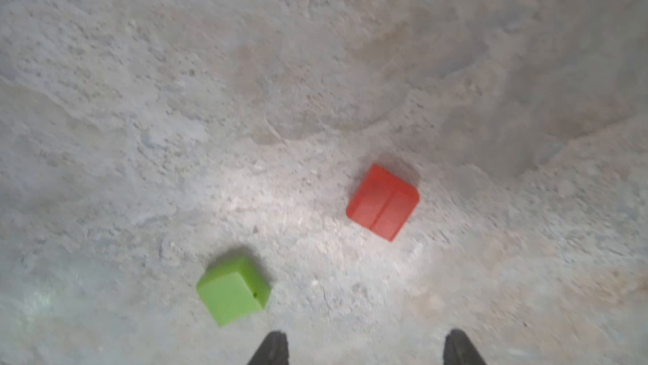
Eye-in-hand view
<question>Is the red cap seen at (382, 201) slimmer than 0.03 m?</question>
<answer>Yes.</answer>
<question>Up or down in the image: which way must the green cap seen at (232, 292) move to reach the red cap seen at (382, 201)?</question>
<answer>Up.</answer>
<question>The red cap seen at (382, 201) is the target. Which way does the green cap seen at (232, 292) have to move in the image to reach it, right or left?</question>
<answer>Right.</answer>
